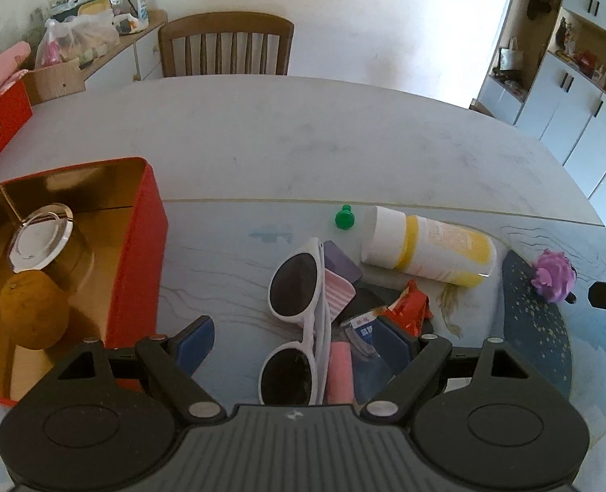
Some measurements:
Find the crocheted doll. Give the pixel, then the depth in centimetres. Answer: crocheted doll not visible
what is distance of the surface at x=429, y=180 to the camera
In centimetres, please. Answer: 32.1
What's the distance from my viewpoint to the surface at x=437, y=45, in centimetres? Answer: 93.4
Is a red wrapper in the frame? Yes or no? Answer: yes
